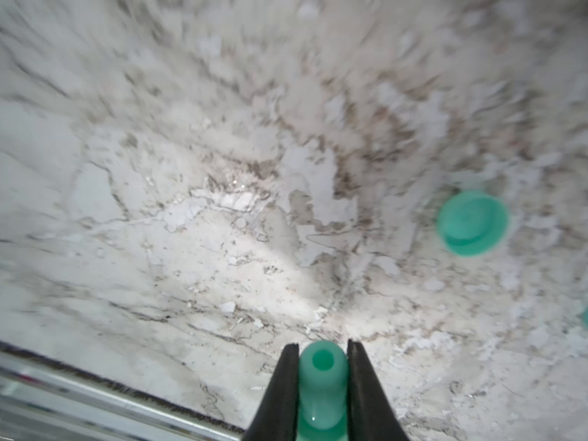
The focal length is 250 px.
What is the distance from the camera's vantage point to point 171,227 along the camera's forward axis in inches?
4.59

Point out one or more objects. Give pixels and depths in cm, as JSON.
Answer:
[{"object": "green cap", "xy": [473, 223], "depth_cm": 9.7}, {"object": "green stamp", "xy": [323, 377], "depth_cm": 7.5}]

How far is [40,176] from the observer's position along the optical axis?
0.112 m

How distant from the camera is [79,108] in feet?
0.321

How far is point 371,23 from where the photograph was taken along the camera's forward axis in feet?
0.251

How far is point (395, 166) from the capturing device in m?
0.095

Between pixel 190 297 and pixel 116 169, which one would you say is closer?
pixel 116 169

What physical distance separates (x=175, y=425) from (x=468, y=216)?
0.231m

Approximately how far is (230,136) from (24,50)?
7.0 cm

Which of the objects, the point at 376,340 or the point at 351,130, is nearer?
the point at 351,130

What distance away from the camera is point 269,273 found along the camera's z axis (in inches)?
4.85

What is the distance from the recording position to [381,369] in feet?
0.484

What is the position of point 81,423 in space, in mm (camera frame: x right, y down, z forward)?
(-151, 136, 193)

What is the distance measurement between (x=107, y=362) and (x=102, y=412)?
49 millimetres

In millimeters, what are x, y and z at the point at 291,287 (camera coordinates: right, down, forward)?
(-1, 31, 126)

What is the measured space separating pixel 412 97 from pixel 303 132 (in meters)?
0.040

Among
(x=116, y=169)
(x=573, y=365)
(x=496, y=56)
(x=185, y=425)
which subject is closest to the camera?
(x=496, y=56)

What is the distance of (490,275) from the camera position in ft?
0.368
